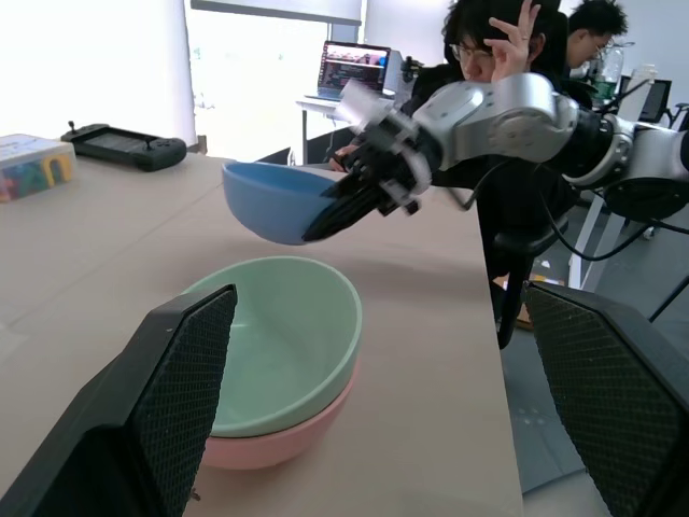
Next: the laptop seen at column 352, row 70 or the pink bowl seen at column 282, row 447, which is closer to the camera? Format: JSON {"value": "pink bowl"}
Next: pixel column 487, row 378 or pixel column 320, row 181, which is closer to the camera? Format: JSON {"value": "pixel column 487, row 378"}
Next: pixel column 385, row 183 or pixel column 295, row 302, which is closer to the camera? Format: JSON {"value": "pixel column 295, row 302"}
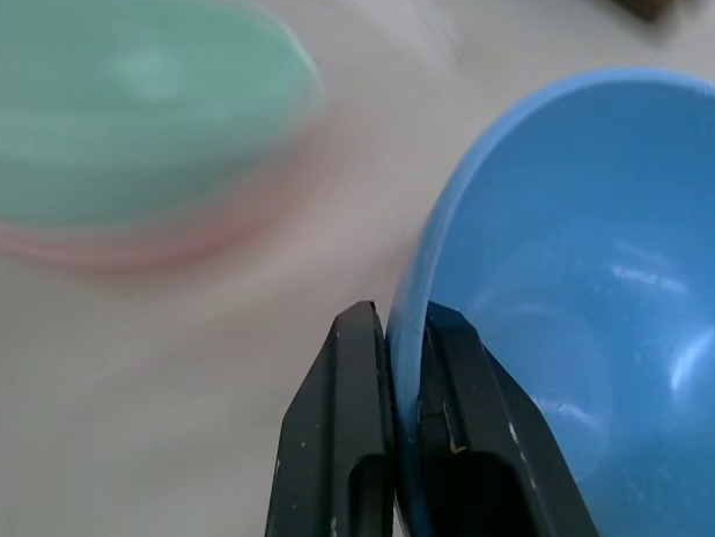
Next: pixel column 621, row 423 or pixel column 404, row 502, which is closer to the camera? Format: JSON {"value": "pixel column 404, row 502"}
